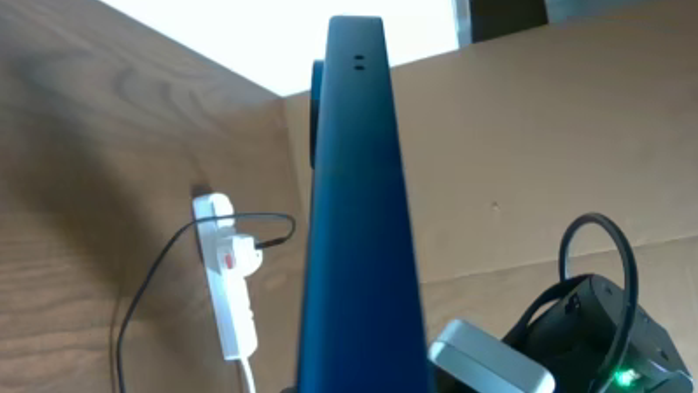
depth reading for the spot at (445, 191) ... 101.3 cm
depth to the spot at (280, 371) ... 84.5 cm
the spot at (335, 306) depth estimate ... 6.7 cm
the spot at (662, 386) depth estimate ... 25.7 cm
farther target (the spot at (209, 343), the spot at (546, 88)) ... the spot at (546, 88)
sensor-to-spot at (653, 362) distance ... 25.3 cm
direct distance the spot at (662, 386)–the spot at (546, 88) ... 78.2 cm
